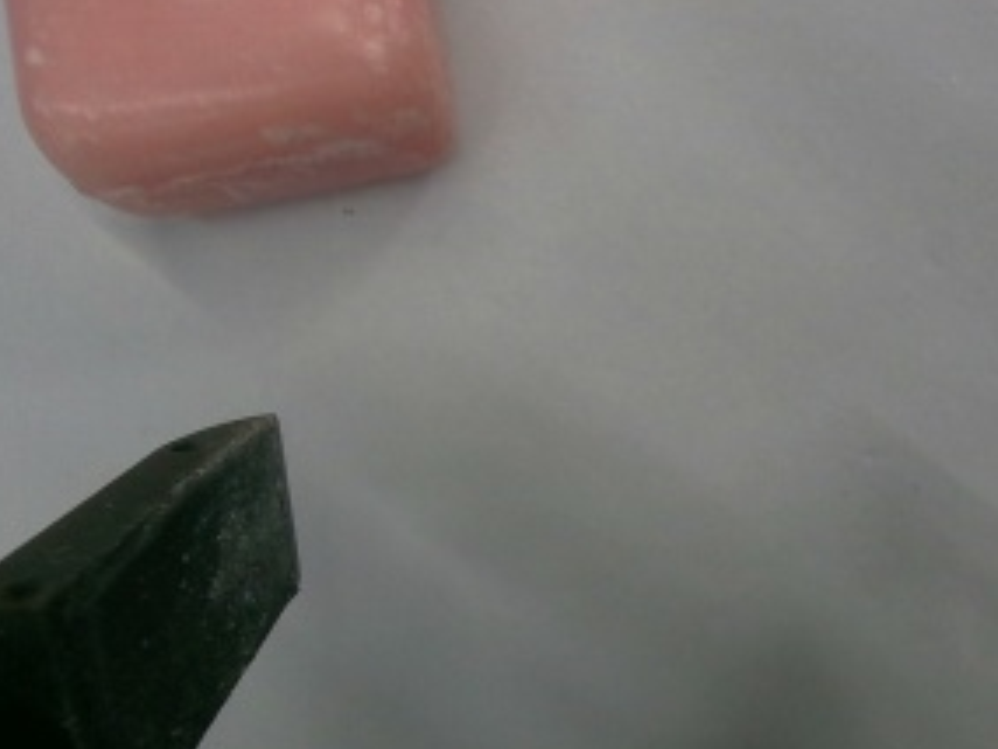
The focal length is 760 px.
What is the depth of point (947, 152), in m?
0.115
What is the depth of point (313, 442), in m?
0.114
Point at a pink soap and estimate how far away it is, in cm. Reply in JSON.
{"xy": [232, 96], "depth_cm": 9.2}
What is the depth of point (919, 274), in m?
0.114
